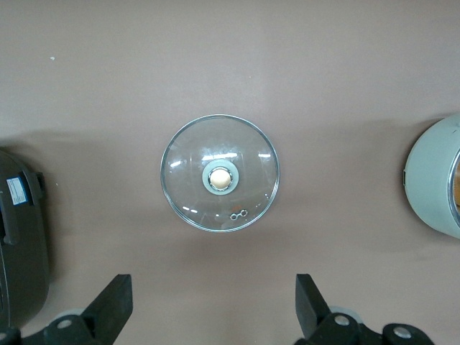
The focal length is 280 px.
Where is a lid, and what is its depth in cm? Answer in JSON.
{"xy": [221, 182], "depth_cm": 50.3}
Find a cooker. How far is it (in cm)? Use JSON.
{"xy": [17, 238], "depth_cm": 44.1}
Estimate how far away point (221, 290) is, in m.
0.595
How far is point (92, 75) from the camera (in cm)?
53.7
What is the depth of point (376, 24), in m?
0.540
